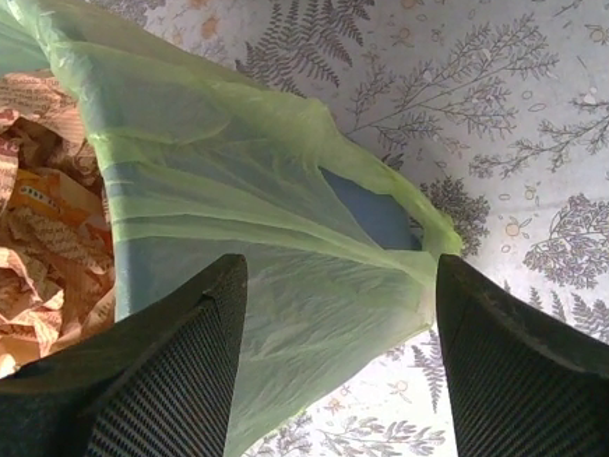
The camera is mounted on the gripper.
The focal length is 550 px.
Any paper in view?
Yes
